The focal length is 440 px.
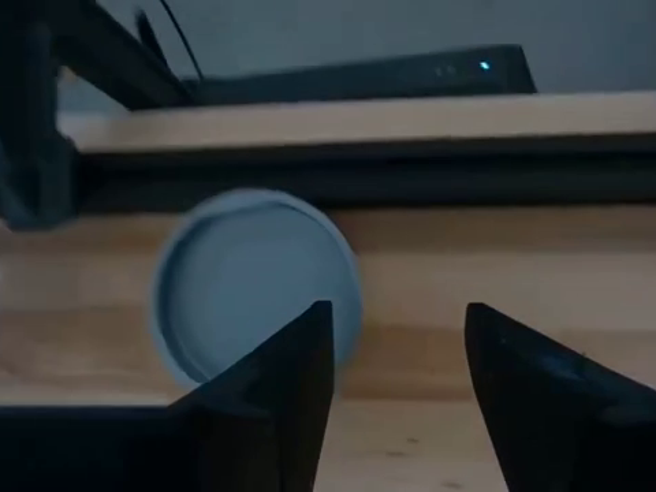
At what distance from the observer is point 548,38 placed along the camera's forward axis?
80.9 cm

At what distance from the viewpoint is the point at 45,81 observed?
0.154 metres

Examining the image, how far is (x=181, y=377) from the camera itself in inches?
5.01

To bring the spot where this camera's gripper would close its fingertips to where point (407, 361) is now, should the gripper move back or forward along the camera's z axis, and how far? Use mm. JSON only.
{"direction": "forward", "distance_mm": 40}

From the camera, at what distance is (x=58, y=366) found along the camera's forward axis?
0.174 metres

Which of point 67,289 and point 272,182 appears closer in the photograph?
point 272,182

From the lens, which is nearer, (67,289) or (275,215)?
(275,215)

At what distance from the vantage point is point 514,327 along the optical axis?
88 mm

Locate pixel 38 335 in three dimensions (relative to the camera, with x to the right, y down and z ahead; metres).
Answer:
(-0.110, 0.034, 0.177)

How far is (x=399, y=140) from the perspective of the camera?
5.54 inches

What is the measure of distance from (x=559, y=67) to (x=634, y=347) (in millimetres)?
832

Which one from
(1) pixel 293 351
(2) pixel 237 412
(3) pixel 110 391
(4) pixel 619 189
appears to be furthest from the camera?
(3) pixel 110 391

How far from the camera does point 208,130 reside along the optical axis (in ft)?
0.513

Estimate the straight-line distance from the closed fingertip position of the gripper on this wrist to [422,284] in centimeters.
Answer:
4.5

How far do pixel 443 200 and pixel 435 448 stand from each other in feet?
0.270

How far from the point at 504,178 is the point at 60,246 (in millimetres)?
167

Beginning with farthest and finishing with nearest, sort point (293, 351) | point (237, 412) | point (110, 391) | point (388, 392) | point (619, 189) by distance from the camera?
point (110, 391), point (388, 392), point (619, 189), point (293, 351), point (237, 412)

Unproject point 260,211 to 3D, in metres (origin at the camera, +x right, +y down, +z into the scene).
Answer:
(-0.019, -0.010, 0.130)

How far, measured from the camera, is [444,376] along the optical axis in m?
0.145

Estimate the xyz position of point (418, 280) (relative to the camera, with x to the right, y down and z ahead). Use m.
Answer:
(0.032, 0.012, 0.151)

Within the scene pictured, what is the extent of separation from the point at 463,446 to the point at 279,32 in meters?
1.107

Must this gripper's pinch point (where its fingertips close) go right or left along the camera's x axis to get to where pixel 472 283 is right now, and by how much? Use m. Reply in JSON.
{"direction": "right", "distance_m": 0.029}

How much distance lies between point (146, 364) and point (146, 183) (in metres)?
0.065

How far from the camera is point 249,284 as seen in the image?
129 millimetres

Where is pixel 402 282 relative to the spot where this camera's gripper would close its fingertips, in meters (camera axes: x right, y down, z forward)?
(0.006, -0.007, 0.044)

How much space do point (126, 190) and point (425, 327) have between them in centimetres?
11.3

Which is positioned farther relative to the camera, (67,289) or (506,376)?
(67,289)
